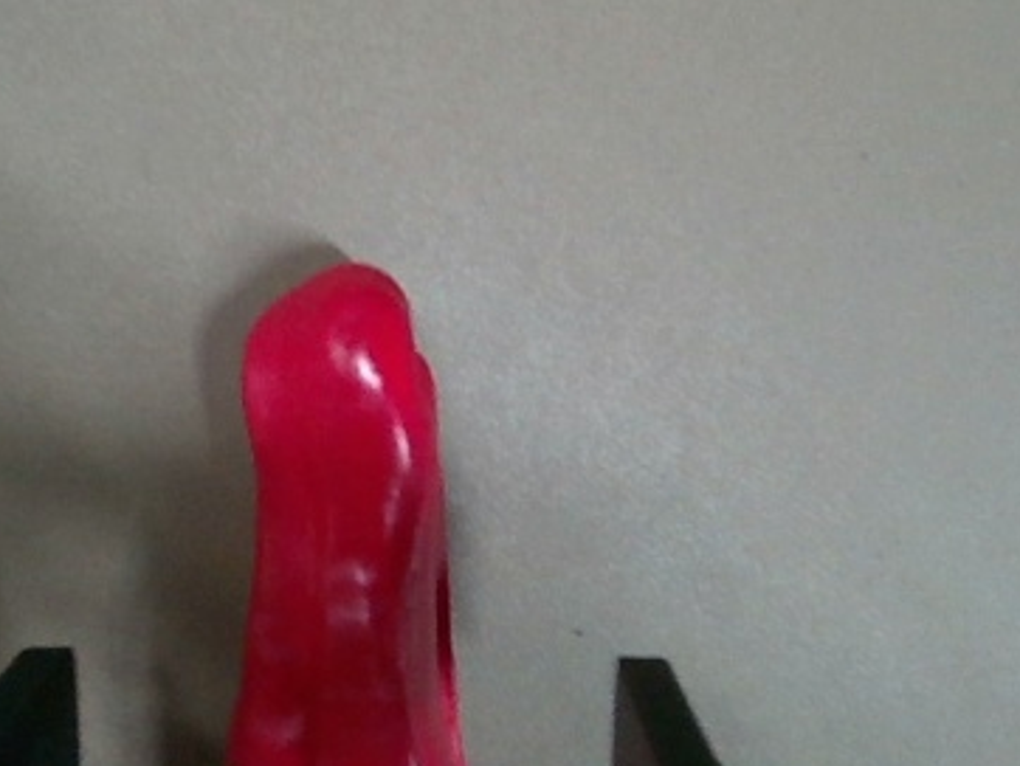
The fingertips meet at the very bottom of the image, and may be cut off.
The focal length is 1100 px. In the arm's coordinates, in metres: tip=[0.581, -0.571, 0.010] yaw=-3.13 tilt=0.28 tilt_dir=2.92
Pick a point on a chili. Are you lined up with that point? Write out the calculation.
Chili: at (339, 533)
Where the gripper would land: (346, 734)
Offset right in the image ≈ -0.003 m
Offset up in the image ≈ 0.037 m
Image right, in the arm's axes = (cos(yaw), sin(yaw)) = (cos(-3.13), sin(-3.13)) = (-1.000, -0.012)
Image up, in the arm's axes = (-sin(yaw), cos(yaw)) = (0.012, -1.000)
Move = offset right · image right + offset up · image up = -0.003 · (-1.000, -0.012) + 0.037 · (0.012, -1.000) = (0.003, -0.037) m
Goal = tip + move = (0.581, -0.571) + (0.003, -0.037) = (0.584, -0.608) m
Distance to move = √(0.003² + (-0.037)²) = 0.037 m
Lined up (within 0.02 m)? 0.037 ≥ 0.02, so no
